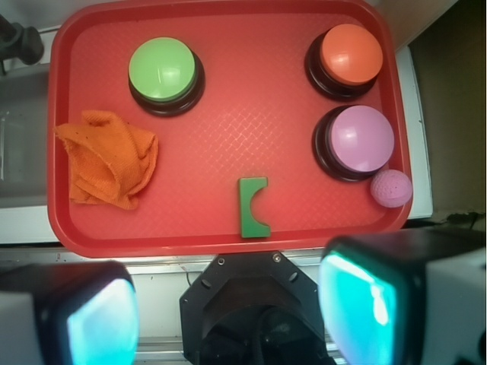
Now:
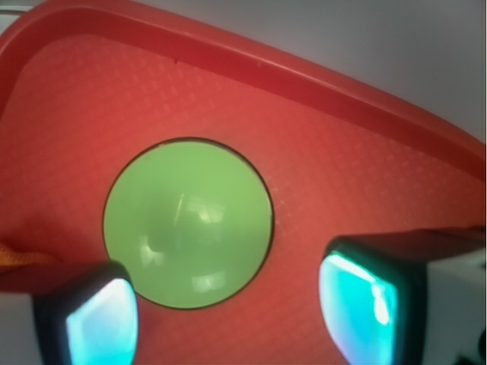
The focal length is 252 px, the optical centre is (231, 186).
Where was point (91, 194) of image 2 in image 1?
[121, 88]
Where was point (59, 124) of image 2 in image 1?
[96, 66]
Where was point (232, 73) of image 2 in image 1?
[164, 15]
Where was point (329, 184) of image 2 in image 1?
[227, 46]
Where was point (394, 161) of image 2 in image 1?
[258, 25]
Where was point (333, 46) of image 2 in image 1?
out of view
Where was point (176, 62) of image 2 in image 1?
[137, 21]
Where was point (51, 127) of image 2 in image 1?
[93, 68]
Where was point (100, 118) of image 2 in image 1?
[113, 56]
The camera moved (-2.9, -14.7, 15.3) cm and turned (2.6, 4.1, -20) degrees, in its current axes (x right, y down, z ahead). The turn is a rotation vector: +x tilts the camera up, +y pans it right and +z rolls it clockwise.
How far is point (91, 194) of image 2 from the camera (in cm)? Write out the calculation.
Same point in image 1: (121, 88)
Lens distortion: small
Corrected for the turn = (121, 88) rotated by (-2.6, -4.1, 20) degrees = (141, 63)
Shift in y = 63 − 194 = -131 px
Pixels from centre = 63 − 186 = -123 px
Depth = (focal length × move down − pixels from centre × move ahead) ÷ shift = (252 × (-14.7) − (-123) × 15.3) ÷ (-131) = (-3704.4 − (-1881.9)) ÷ (-131) = -1822.5 ÷ (-131) = 13.9 cm
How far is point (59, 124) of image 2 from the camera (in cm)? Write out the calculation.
Same point in image 1: (96, 66)
Lens distortion: too large to triangulate
Estimated depth ≈ 13.5 cm
